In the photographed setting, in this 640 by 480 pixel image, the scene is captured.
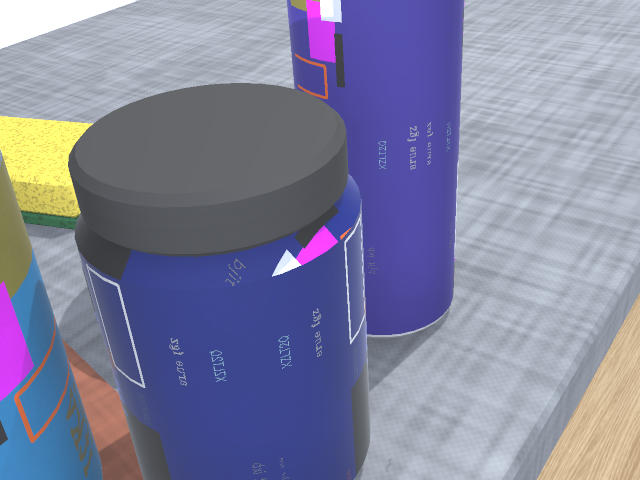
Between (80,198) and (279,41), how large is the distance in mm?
429

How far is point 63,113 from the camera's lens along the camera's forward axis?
0.47m

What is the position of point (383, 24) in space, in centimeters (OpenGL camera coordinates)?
(1.7, 5.9, -20.5)

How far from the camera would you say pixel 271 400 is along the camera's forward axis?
0.569 ft

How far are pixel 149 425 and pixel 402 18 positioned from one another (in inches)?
4.93

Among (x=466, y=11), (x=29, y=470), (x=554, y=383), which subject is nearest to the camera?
(x=29, y=470)

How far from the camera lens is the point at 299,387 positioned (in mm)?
175

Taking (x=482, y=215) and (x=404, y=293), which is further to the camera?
(x=482, y=215)

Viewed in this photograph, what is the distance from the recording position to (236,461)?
0.18 m

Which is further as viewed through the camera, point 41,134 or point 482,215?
point 41,134

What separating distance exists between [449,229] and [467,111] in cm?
19.7

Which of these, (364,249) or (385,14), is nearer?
(385,14)

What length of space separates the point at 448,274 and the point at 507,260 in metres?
0.05

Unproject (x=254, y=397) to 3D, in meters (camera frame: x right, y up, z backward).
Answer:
(-0.015, -0.036, -0.172)

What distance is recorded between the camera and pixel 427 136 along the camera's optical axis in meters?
0.23

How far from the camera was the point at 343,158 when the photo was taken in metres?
0.17

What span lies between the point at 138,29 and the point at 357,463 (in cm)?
49.8

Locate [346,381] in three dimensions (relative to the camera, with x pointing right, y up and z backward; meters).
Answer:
(0.007, -0.035, -0.188)

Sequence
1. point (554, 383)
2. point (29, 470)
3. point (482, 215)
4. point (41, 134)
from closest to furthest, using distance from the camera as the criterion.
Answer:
point (29, 470) < point (554, 383) < point (482, 215) < point (41, 134)

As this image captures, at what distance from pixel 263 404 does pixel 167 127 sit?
0.07m

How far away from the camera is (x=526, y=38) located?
21.08 inches

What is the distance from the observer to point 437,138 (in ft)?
0.75

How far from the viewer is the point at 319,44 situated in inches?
8.43
